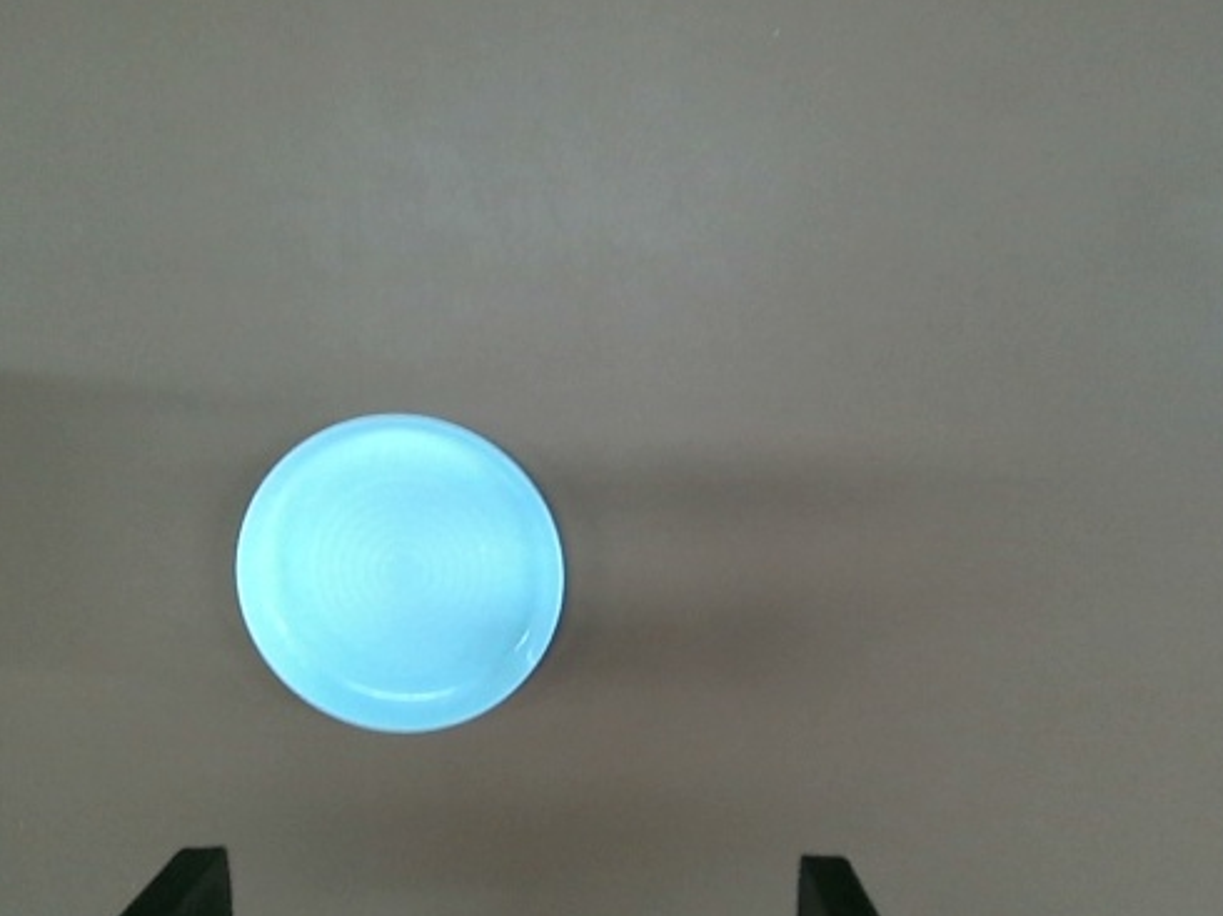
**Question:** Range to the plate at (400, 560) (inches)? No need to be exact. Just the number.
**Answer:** 22

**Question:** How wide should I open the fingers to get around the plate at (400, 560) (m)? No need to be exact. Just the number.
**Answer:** 0.19

